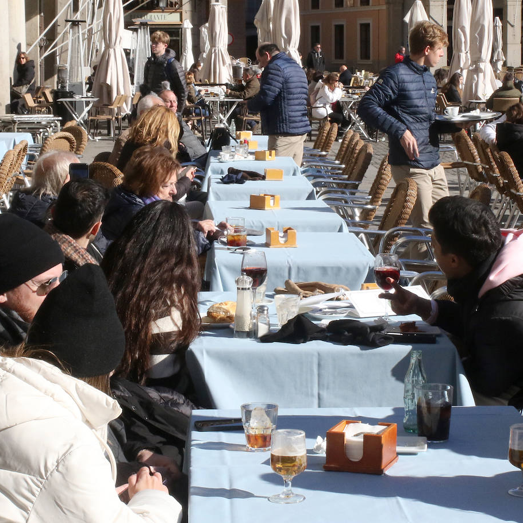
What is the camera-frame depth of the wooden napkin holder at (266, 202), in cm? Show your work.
Edges: (249, 201), (280, 201)
Physical span parallel to the image plane: about 20.0 cm
Span in pixels = 280 - 249 = 31 px
Focal length: about 970 px
Depth = focal length * physical span / span in pixels = 970 * 20.0 / 31 = 625.8 cm
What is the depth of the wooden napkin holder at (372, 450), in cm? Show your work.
Edges: (326, 447), (396, 447)
Physical span parallel to the image plane: about 16.8 cm
Span in pixels = 396 - 326 = 70 px
Depth = focal length * physical span / span in pixels = 970 * 16.8 / 70 = 232.8 cm
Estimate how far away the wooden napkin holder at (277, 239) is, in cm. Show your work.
Edges: (265, 237), (296, 237)
Physical span parallel to the image plane: about 16.3 cm
Span in pixels = 296 - 265 = 31 px
Depth = focal length * physical span / span in pixels = 970 * 16.3 / 31 = 510.0 cm
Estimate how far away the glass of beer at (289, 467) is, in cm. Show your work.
Edges: (290, 429), (287, 503)
Physical span parallel to the image plane: about 16.7 cm
Span in pixels = sqrt((290 - 287)^2 + (503 - 429)^2) = 74 px
Depth = focal length * physical span / span in pixels = 970 * 16.7 / 74 = 218.9 cm
